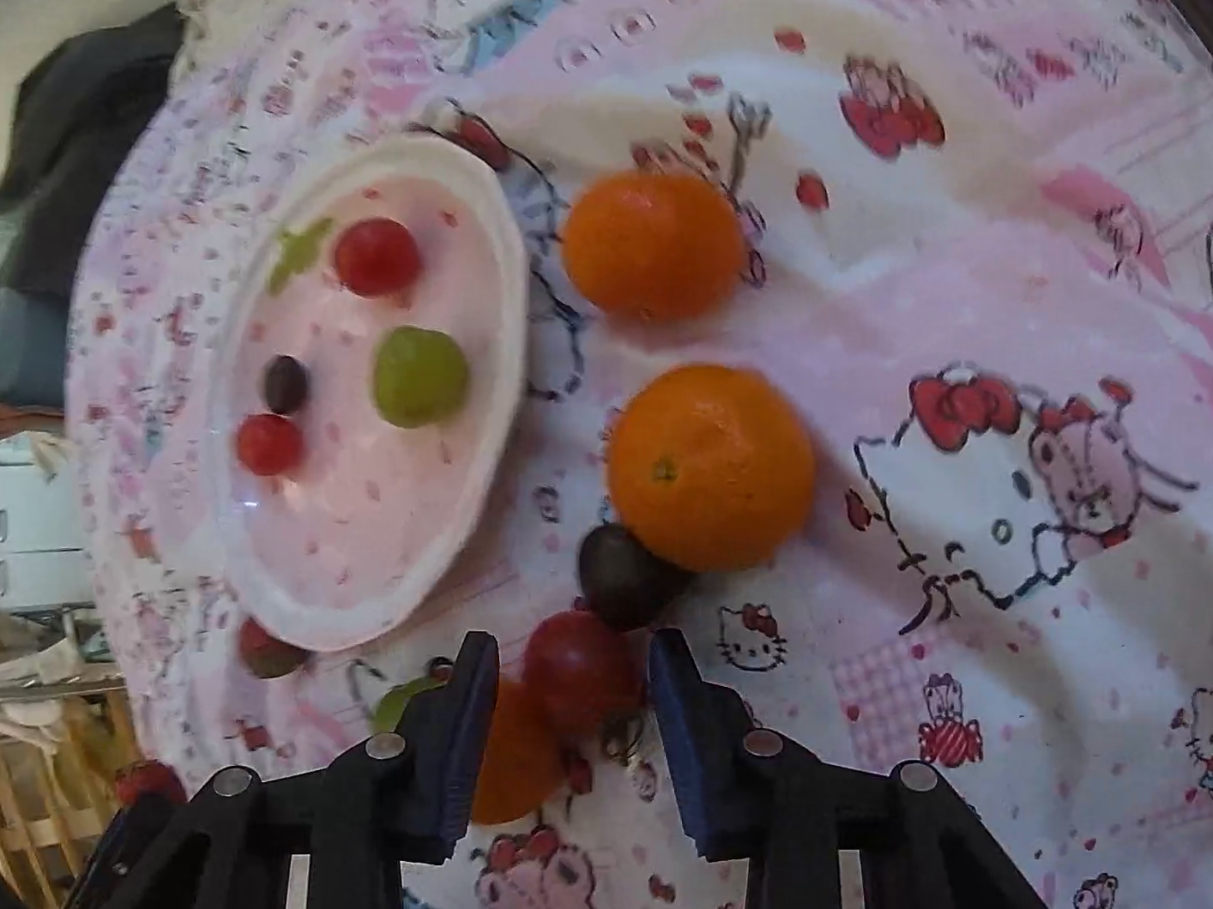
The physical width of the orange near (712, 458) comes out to 1.6 inches.
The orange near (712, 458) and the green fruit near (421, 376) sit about 3.9 inches from each other.
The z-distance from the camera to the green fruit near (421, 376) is 6.0 inches.
